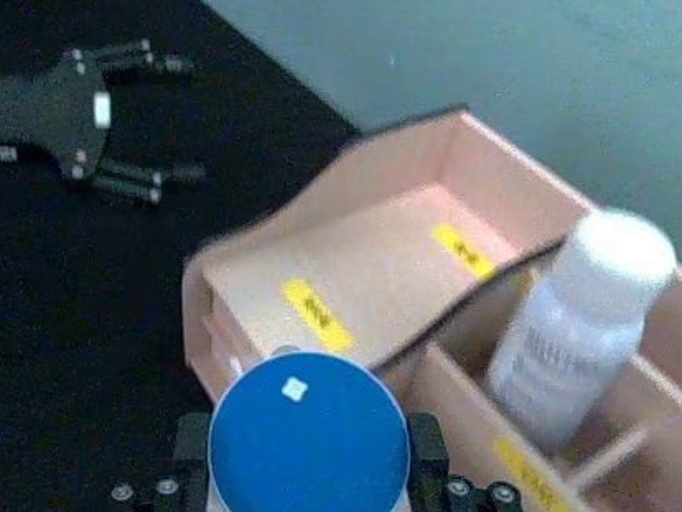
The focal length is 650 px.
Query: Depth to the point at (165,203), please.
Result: 0.501 m.
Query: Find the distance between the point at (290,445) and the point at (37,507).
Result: 0.231 m.
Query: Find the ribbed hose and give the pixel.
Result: No ribbed hose in view, so I can't say.
